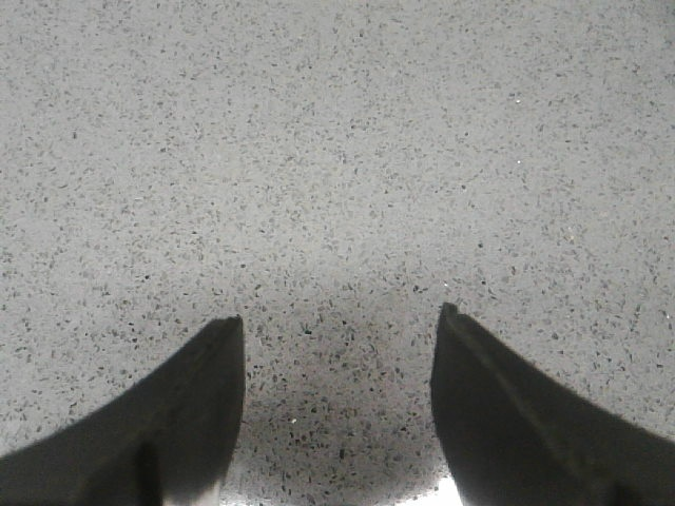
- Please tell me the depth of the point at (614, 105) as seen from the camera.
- around 29.4 cm
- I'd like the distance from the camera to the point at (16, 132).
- around 28.0 cm
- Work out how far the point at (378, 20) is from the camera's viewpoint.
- around 31.2 cm
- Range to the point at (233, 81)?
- around 29.5 cm
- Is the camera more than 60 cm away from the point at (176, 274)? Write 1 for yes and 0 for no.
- 0
